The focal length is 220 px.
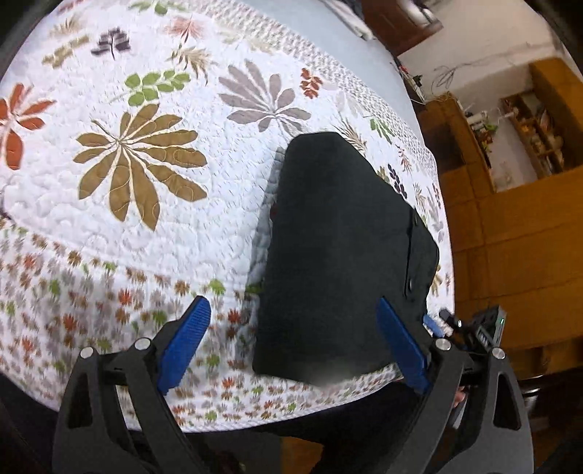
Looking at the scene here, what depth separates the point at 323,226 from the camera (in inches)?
7.69

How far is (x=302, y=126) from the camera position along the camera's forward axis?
307mm

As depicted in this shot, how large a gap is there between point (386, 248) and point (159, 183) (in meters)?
0.24

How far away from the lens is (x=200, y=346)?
6.35 inches

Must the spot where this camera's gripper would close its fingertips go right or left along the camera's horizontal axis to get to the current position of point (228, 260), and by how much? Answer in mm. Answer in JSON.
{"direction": "left", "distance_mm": 59}

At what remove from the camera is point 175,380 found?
2.76 inches

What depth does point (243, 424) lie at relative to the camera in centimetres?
16.6

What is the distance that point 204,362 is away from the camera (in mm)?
159

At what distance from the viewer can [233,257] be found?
0.20m

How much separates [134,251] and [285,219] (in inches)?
5.40

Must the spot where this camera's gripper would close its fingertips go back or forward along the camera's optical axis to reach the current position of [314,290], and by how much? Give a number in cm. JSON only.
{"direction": "forward", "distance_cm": 4.8}

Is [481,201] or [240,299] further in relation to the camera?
[481,201]

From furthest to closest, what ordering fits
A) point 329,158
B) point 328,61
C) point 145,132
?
1. point 328,61
2. point 329,158
3. point 145,132

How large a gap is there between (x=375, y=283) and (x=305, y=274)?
8.1 cm

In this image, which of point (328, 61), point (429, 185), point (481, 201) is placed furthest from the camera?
point (481, 201)

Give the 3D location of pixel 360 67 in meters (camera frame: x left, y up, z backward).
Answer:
(-0.227, 0.579, -0.566)

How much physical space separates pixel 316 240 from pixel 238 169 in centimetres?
11.3

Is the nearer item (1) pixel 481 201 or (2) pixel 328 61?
(2) pixel 328 61

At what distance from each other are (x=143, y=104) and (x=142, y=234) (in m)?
0.14

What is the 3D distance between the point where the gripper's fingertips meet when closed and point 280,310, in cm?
5.6

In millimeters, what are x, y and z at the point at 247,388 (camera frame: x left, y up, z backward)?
(44, -144, -178)

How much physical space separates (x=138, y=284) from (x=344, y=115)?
0.44m

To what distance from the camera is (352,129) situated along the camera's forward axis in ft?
1.27

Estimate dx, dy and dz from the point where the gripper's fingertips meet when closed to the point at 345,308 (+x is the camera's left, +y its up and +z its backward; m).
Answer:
(-0.046, -0.025, -0.052)

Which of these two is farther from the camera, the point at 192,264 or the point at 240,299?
the point at 240,299

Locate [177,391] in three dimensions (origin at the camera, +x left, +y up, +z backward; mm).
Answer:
(98, -129, -138)

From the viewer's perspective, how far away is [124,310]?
12.6 centimetres
